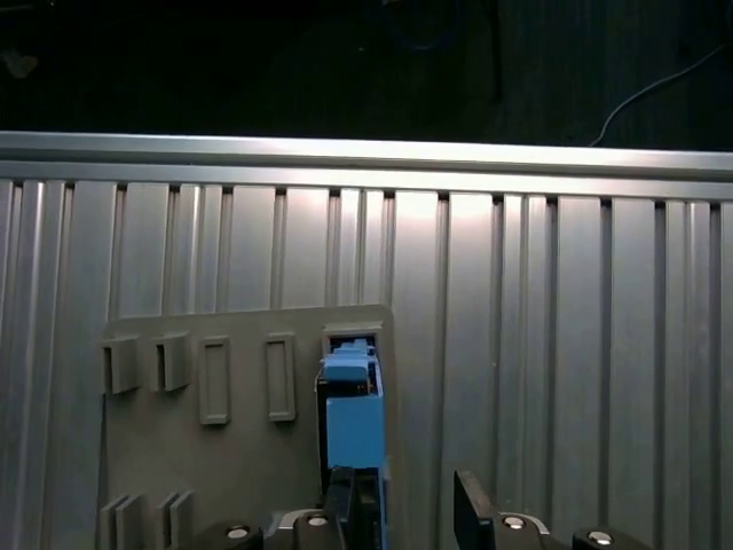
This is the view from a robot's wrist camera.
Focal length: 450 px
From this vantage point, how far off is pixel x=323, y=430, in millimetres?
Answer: 174 millimetres
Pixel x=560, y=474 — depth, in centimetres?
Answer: 32.0 centimetres
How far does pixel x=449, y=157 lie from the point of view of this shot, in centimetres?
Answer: 32.7 centimetres
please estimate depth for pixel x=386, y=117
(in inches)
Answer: 45.3 inches
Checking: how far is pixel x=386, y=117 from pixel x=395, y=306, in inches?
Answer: 36.7 inches
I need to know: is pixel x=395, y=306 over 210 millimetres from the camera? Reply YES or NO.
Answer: YES
